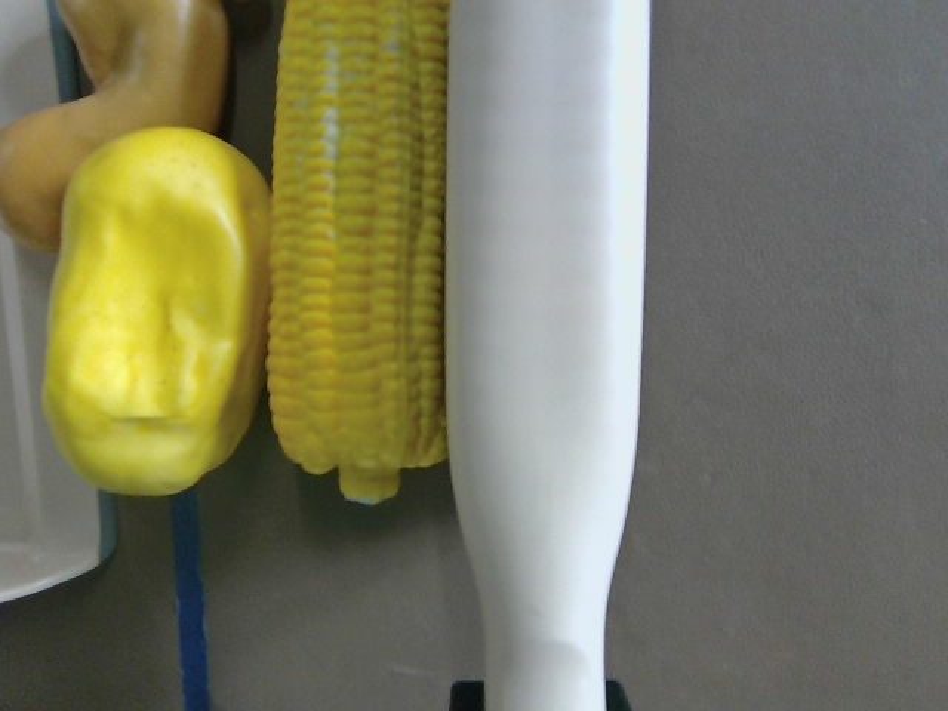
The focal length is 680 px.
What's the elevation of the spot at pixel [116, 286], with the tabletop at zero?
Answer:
2.2 inches
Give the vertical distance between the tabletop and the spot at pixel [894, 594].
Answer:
0.0 inches
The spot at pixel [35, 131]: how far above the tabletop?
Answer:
1.3 inches
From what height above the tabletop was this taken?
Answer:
7.9 inches
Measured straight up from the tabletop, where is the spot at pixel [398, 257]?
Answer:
2.0 inches
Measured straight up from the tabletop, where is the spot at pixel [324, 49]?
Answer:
1.9 inches
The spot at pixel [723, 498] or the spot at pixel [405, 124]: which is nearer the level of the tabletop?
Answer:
the spot at pixel [723, 498]
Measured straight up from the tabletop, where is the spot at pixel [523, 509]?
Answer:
3.6 inches
